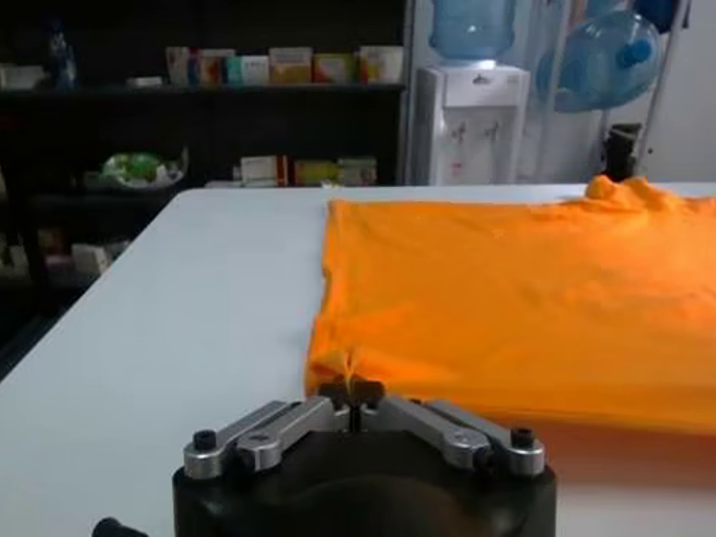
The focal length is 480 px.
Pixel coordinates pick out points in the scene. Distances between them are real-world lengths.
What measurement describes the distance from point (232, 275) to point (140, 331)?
110 millimetres

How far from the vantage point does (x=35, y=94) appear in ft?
5.047

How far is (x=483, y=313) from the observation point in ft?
1.293

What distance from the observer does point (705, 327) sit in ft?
1.242

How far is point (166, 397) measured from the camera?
0.964ft

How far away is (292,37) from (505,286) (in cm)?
160.2

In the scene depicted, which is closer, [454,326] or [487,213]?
[454,326]

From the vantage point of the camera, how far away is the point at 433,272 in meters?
0.458

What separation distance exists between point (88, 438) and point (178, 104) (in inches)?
69.90

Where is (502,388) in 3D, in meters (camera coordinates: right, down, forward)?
(0.089, 0.075, 0.304)

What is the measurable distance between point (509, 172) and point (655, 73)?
480 mm

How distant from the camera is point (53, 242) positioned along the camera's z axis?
1915mm

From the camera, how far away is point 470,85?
1492mm

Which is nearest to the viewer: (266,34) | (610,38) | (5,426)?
(5,426)

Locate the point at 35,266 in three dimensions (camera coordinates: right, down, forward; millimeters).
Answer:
(-1164, -8, 1645)

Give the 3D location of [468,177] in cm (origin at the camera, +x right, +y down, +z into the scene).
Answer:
(37.0, -30.6, 165.8)

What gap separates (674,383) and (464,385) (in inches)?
5.27

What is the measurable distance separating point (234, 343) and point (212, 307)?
6.0cm

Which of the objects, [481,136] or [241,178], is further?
[241,178]

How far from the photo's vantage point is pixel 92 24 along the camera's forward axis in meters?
1.672

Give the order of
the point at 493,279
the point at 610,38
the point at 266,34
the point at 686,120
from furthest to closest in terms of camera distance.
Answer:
1. the point at 686,120
2. the point at 266,34
3. the point at 610,38
4. the point at 493,279

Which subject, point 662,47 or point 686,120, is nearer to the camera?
point 662,47

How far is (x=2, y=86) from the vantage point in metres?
1.626
